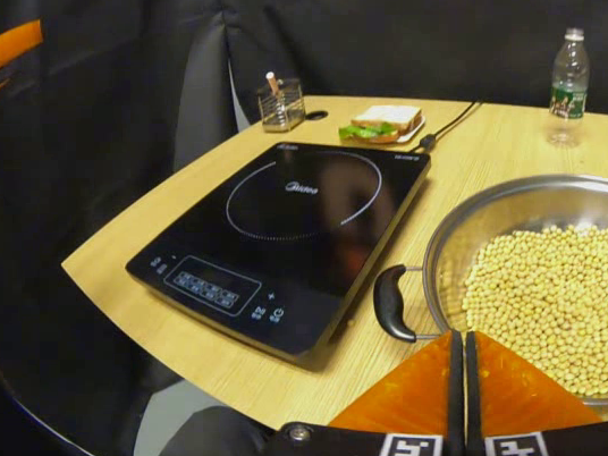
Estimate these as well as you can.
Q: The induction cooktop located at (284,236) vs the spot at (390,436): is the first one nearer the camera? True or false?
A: false
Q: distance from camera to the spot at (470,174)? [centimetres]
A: 45.5 cm
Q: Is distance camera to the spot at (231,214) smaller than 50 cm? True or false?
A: true
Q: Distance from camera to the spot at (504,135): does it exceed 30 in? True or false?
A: false
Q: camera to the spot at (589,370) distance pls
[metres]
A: 0.180 m
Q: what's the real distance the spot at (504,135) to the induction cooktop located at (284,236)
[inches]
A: 16.7 in
